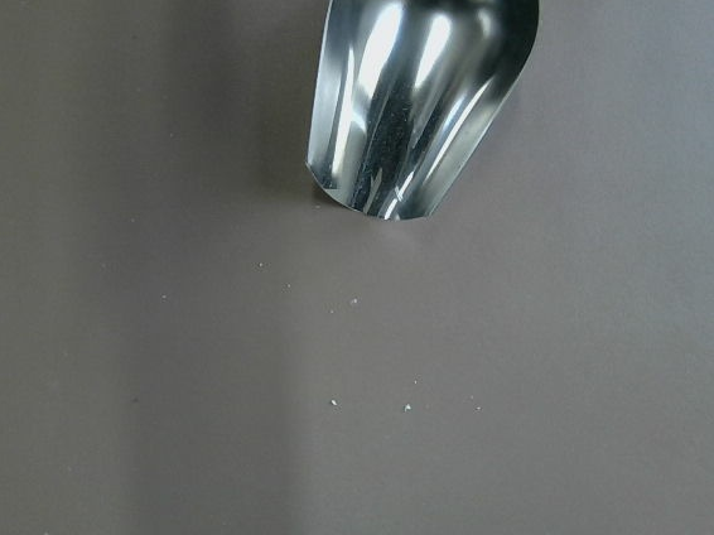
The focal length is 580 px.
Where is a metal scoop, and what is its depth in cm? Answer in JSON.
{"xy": [433, 20], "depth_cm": 28.8}
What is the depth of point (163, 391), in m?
0.314
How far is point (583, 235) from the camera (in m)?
0.312
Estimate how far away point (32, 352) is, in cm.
31.4
